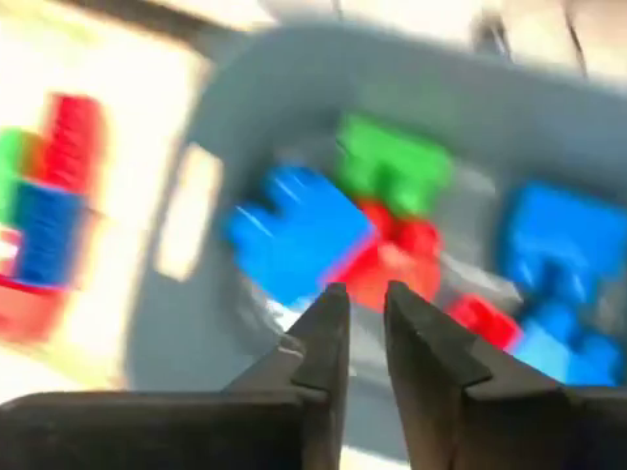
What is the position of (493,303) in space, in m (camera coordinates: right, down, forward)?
(0.114, 0.044, 0.265)

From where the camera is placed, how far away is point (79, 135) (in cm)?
28.2

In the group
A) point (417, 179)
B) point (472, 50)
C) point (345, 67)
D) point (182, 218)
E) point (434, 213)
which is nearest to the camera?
point (472, 50)

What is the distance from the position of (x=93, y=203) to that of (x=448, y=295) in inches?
9.75

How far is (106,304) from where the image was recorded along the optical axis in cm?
30.0

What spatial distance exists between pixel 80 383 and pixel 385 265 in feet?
0.747

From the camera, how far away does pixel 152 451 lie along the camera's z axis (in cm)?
3.5

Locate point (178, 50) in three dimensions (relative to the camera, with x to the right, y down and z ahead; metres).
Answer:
(-0.095, -0.130, 0.300)

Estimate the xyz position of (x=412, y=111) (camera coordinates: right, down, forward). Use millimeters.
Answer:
(51, -63, 214)

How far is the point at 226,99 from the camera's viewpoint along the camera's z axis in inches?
7.37

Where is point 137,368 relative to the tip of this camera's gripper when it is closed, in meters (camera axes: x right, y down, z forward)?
(-0.087, 0.037, 0.067)

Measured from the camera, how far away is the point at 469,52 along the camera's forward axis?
16.1cm

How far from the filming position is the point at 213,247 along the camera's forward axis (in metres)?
0.226

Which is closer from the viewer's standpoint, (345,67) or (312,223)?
(345,67)

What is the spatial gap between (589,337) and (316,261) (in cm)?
17.0

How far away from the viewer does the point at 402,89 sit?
0.196 meters

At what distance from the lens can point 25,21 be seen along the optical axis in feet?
1.029

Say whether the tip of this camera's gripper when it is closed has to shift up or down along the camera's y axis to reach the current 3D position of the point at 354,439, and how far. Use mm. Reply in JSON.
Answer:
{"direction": "down", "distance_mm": 87}

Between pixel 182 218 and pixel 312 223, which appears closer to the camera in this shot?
pixel 312 223

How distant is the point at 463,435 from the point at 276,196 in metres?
0.181

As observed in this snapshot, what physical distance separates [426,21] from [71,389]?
349mm

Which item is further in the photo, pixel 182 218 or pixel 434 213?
pixel 182 218

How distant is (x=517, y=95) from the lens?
0.572ft

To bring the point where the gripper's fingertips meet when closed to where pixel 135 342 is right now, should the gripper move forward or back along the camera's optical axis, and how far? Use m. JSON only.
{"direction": "forward", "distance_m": 0.067}

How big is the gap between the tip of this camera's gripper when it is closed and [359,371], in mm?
182

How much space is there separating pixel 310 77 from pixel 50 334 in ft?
0.830

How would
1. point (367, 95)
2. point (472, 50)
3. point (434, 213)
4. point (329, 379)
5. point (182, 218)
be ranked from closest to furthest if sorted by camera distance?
point (329, 379) < point (472, 50) < point (367, 95) < point (434, 213) < point (182, 218)
